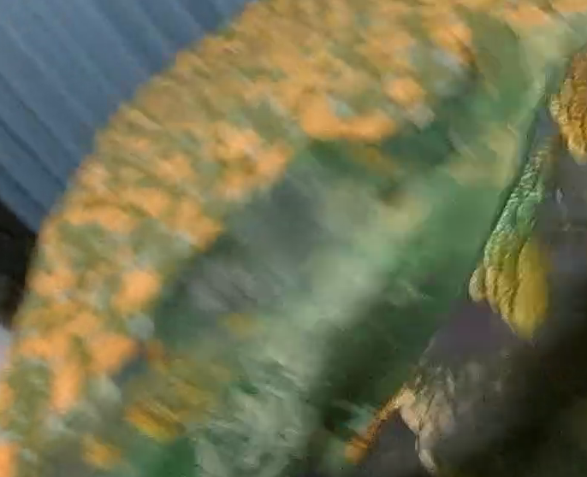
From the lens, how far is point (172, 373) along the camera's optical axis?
27.0cm

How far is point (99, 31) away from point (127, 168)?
4.946ft

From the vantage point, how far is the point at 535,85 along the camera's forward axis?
28.3 cm

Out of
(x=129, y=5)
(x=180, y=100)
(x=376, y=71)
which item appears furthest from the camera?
(x=129, y=5)

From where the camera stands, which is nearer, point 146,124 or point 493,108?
point 493,108

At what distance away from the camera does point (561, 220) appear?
2.88 inches

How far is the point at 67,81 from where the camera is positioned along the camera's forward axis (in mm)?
2121

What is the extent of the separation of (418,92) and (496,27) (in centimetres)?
11.9

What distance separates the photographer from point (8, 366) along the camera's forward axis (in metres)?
0.571

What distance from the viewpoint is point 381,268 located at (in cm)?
21.1

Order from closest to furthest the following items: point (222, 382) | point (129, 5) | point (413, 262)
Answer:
point (413, 262) < point (222, 382) < point (129, 5)

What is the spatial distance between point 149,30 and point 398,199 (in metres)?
2.127

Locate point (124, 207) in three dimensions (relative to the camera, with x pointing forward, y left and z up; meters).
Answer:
(0.721, 0.238, 0.052)

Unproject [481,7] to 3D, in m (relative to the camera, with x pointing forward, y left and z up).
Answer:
(0.521, -0.190, 0.266)

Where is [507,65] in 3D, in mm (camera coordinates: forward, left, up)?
(313, -131, 119)

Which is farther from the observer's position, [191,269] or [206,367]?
[191,269]

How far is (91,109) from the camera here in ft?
7.241

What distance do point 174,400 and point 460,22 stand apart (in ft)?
1.527

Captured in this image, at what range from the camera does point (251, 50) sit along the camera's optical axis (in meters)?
1.031

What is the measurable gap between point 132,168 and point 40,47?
1621 mm

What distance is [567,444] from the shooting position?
11.4 centimetres

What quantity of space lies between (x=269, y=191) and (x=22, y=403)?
34.3 cm

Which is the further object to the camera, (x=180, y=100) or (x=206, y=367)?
(x=180, y=100)
